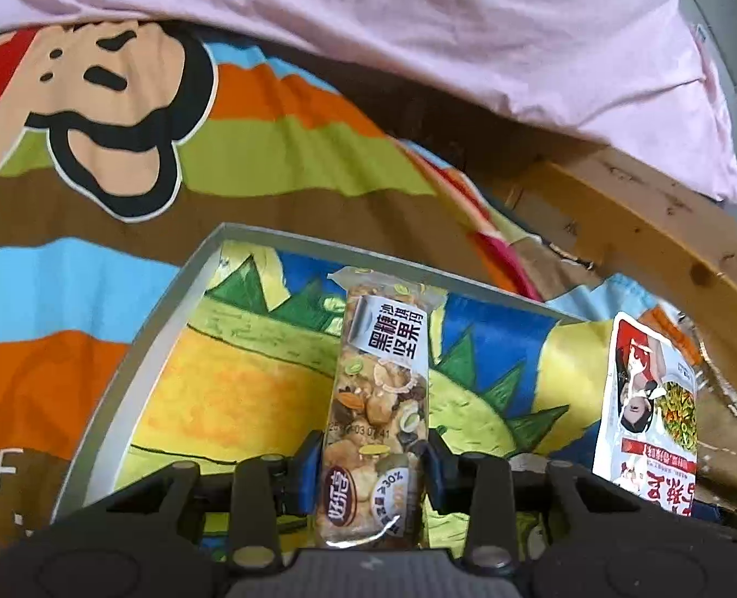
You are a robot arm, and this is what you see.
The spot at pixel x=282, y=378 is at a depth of 22.9 centimetres.
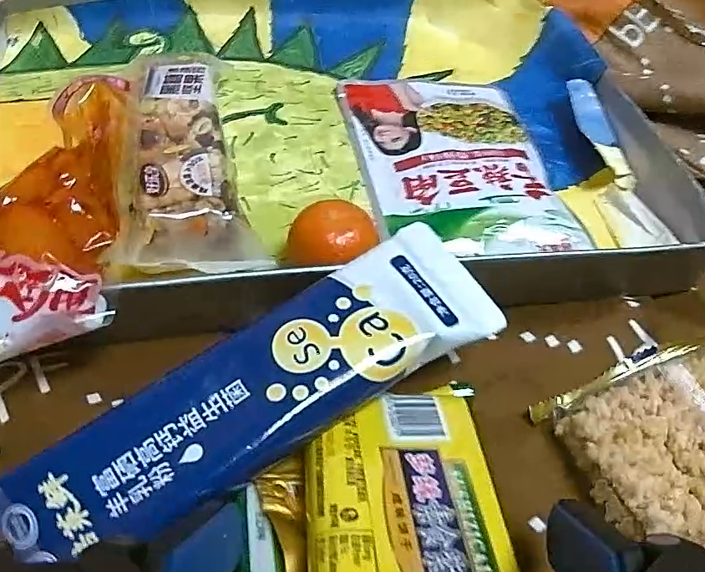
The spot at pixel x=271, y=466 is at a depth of 16.4 centimetres.
